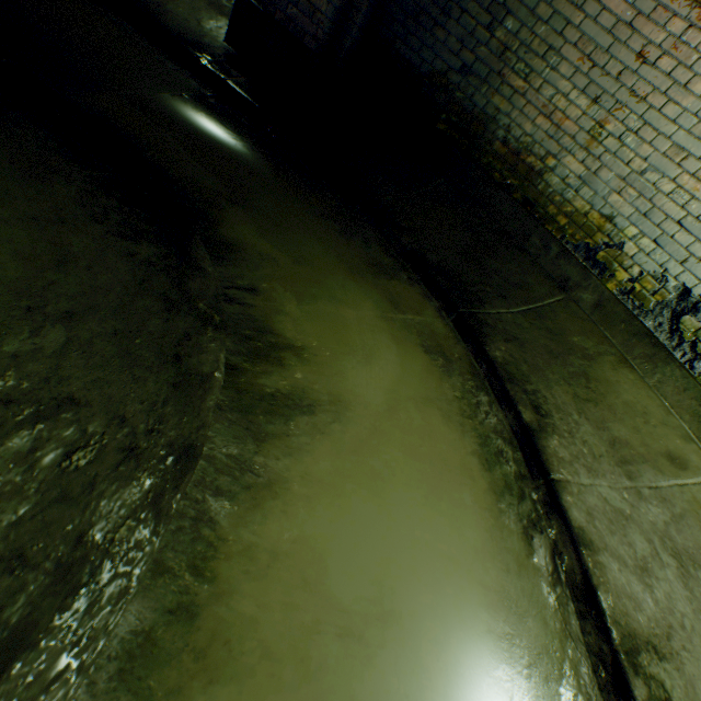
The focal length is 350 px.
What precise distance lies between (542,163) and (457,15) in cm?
157

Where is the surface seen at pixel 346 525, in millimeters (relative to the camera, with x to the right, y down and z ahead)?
(-13, 576, 1156)

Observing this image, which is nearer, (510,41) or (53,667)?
(53,667)

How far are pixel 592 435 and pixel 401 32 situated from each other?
4014 millimetres

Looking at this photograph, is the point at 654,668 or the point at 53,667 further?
the point at 654,668

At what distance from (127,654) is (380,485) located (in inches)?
33.3

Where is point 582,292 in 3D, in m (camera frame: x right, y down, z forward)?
(2.12, -0.53, 3.21)

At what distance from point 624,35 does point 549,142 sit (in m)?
0.83

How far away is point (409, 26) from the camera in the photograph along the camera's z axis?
11.2ft

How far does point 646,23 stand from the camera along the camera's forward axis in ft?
9.00

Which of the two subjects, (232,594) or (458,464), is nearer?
(232,594)

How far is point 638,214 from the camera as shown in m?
2.98

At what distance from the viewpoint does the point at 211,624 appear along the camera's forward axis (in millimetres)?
818

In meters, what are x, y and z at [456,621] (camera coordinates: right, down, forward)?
(0.35, 0.90, 1.16)

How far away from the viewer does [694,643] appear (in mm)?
1510

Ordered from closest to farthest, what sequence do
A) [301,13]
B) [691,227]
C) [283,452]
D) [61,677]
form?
1. [61,677]
2. [283,452]
3. [691,227]
4. [301,13]

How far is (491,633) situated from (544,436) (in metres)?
1.15

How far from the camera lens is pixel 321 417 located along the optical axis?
54.2 inches

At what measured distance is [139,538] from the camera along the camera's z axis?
29.2 inches

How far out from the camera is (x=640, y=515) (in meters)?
1.94

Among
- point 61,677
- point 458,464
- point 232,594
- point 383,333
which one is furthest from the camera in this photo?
point 383,333

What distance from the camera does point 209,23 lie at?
128 inches

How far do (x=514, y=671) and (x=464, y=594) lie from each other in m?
0.26
